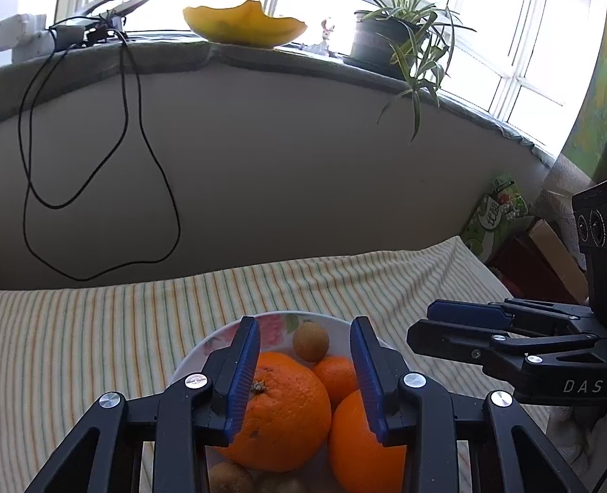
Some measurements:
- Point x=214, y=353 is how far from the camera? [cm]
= 9.8
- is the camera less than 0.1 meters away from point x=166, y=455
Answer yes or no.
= Yes.
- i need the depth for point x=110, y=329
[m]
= 0.195
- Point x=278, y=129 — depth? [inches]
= 15.7
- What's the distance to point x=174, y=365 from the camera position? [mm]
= 192
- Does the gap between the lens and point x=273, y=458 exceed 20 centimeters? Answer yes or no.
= No.
